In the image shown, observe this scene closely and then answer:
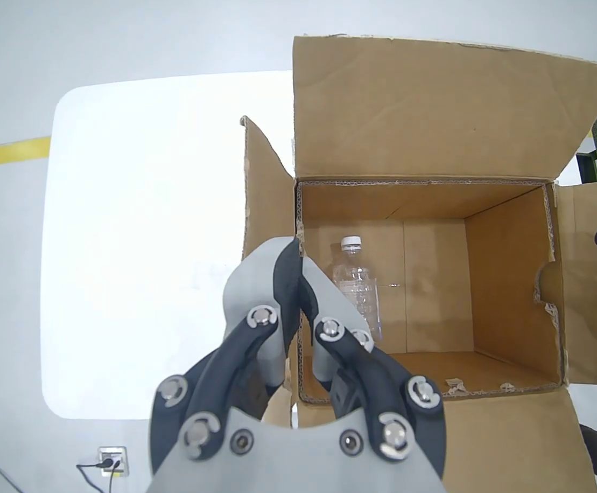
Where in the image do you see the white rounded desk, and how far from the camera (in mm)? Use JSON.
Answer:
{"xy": [124, 242], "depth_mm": 428}

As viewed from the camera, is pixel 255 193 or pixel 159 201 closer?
pixel 255 193

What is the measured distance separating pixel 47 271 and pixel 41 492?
4.009 feet

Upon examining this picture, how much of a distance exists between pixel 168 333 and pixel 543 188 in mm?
556

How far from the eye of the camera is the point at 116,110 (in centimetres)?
46.4

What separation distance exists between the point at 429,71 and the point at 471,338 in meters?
0.397

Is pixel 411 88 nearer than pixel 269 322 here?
No

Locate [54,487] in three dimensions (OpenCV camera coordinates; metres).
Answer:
(-0.989, 0.968, 0.863)

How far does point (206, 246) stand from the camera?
431 mm

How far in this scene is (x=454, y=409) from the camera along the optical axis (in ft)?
0.793

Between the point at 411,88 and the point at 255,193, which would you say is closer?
the point at 255,193

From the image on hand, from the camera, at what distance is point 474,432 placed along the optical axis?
229 mm

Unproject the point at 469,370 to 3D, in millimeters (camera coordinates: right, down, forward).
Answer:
(220, 159, 314)

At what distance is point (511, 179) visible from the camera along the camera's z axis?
28.9 cm

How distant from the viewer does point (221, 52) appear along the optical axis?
1.173 metres

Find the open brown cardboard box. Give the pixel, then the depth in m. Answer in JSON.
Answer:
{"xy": [437, 108], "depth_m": 0.237}

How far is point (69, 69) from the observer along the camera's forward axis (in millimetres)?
1144

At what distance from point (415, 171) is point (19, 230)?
1.517 meters

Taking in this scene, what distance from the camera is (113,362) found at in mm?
397
